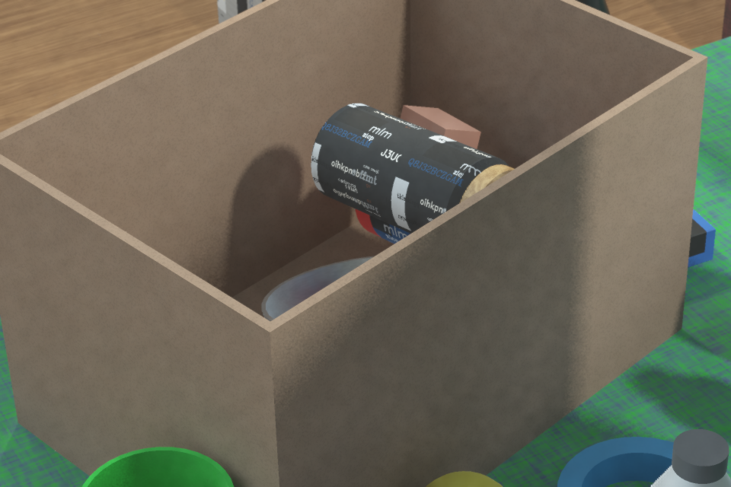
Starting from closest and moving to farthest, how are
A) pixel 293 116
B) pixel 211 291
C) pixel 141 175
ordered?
pixel 211 291 < pixel 141 175 < pixel 293 116

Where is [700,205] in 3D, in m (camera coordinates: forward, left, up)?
(1.498, -0.254, 0.029)

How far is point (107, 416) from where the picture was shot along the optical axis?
1.213 metres

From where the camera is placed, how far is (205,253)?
1371mm

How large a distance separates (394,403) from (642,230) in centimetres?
23.2

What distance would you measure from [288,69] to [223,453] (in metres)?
0.331

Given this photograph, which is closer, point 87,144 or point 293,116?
point 87,144

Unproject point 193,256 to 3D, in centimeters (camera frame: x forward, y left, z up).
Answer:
(136.3, 11.9, -0.9)

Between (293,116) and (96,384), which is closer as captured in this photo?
(96,384)

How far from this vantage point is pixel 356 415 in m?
1.125

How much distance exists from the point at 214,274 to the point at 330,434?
0.300 metres

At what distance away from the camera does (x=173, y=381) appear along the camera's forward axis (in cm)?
113.3

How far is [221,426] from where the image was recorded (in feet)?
3.660

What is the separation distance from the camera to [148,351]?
1.138m

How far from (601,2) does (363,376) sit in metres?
0.520

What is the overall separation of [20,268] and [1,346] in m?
0.184

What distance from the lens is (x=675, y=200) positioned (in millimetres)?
1295

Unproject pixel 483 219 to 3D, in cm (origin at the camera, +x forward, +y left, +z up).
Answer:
(113.8, -6.8, 1.4)

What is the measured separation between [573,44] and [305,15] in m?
0.183

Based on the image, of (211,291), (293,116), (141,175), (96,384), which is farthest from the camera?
(293,116)

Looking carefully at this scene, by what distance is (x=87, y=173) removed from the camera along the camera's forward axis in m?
1.254

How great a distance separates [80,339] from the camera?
1.193 meters
